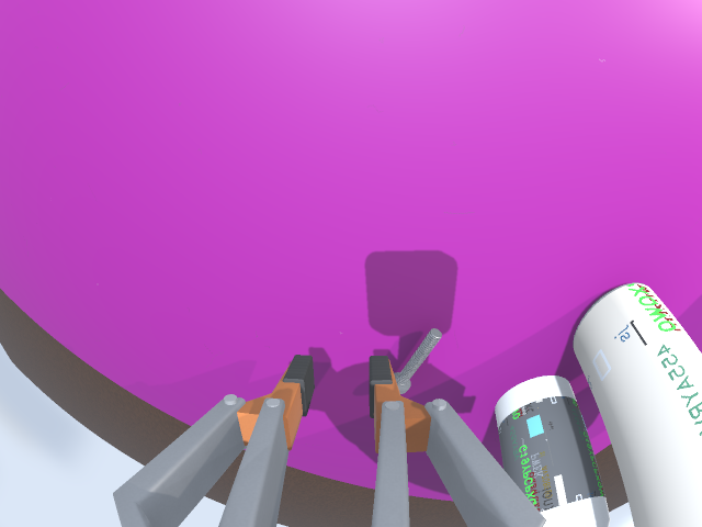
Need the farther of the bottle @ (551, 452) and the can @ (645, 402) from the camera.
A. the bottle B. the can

A

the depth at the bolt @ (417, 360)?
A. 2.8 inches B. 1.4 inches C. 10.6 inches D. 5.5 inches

D

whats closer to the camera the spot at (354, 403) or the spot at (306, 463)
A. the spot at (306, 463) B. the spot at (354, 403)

B

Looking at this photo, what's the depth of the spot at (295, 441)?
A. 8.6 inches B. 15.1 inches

A

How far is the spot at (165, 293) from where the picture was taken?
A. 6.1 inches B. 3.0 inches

A

